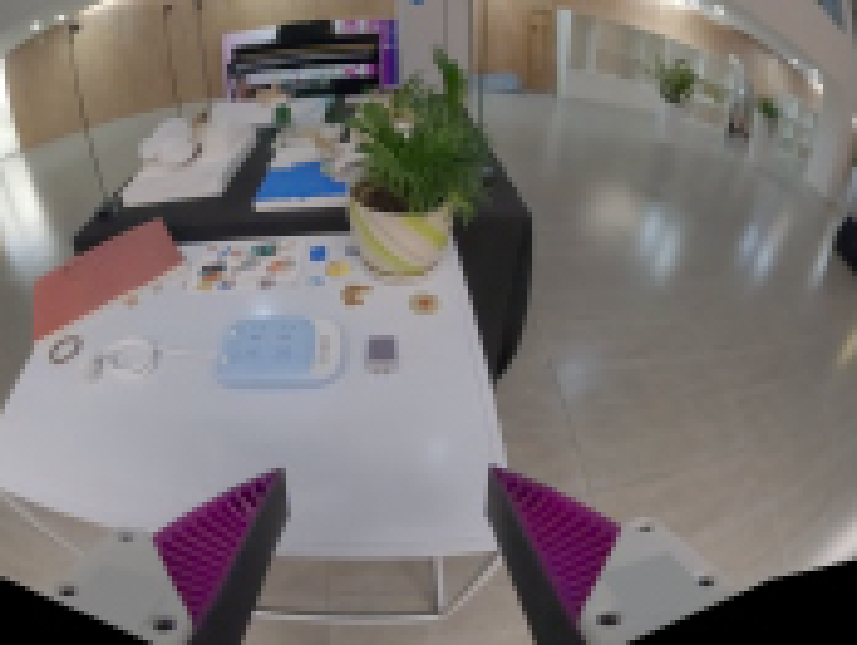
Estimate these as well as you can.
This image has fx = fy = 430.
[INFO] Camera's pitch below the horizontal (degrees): 41
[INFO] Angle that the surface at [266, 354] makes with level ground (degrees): 7
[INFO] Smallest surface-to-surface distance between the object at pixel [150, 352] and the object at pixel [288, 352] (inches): 4
